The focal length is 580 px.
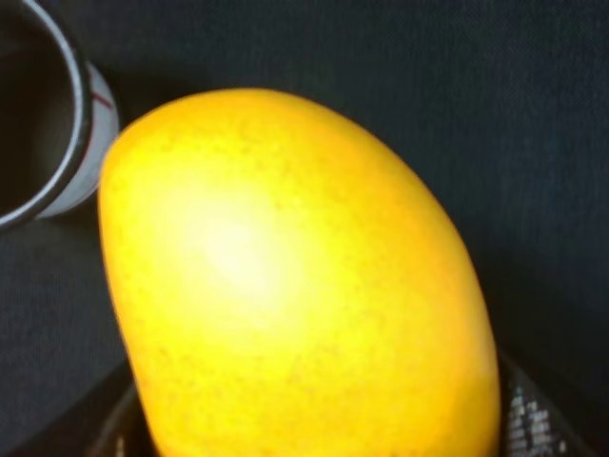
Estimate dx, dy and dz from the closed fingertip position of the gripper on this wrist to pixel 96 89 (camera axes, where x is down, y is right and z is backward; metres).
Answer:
(-0.084, -0.084, -0.107)

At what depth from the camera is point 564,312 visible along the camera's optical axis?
32.2 cm

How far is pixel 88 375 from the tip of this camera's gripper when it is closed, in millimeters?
208

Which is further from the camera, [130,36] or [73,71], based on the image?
[130,36]

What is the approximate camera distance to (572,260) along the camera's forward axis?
32.1cm

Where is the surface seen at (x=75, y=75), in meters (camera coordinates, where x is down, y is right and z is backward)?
(-0.051, -0.077, -0.196)

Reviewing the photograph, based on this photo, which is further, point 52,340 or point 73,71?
point 52,340

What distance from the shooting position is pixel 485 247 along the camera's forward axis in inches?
12.39

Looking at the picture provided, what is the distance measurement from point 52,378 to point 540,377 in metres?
0.26

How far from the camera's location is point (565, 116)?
1.038 feet

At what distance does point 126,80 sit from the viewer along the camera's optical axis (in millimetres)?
285

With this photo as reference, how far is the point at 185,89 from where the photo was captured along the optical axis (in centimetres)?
29.0

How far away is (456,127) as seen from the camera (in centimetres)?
30.9

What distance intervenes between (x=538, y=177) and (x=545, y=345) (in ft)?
0.30

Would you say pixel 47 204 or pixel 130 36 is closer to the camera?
pixel 47 204

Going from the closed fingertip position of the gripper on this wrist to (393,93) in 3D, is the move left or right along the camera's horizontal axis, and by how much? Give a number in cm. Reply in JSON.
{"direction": "right", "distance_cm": 4.3}

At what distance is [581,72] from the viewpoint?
316mm

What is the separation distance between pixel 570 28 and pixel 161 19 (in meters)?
0.21

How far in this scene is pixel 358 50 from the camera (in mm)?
300

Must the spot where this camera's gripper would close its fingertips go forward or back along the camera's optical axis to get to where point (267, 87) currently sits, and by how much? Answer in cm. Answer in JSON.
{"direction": "forward", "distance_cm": 17.6}

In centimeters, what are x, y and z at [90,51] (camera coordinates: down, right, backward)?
(-8.6, -10.4, -28.2)

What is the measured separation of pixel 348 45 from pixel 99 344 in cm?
19.7

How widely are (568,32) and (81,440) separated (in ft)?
1.03

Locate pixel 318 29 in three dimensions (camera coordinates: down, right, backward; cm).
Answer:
(-10.1, 0.6, -29.6)

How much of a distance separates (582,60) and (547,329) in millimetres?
148
